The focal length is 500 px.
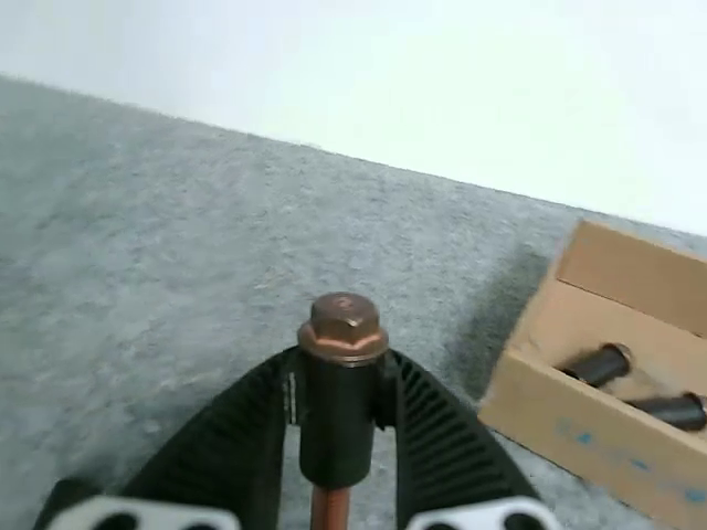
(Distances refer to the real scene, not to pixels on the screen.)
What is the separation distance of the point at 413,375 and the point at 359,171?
0.356 m

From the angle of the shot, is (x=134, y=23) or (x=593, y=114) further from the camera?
(x=134, y=23)

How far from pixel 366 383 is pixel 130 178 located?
1.175 ft

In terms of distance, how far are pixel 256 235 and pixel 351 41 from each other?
0.625ft

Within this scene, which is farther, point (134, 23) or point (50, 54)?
point (50, 54)

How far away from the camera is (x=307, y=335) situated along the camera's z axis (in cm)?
11.4

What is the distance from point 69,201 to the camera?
364mm

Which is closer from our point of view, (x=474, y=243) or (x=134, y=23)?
(x=474, y=243)

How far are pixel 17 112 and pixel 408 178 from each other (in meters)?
0.378

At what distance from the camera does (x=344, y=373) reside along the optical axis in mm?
106

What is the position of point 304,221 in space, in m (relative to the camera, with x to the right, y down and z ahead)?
(-0.047, -0.033, 0.376)

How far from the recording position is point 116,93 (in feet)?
1.676

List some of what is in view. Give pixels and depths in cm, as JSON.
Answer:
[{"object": "copper bolt", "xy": [344, 326], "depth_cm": 10.7}, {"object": "black sleeve", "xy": [335, 425], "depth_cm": 11.2}]

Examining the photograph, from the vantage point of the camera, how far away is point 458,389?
262 millimetres

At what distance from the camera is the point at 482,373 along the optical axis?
272 mm

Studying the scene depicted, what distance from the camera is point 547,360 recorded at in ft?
0.929

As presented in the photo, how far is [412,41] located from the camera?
40.6cm

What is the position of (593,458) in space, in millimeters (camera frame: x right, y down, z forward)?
(98, 83, 216)
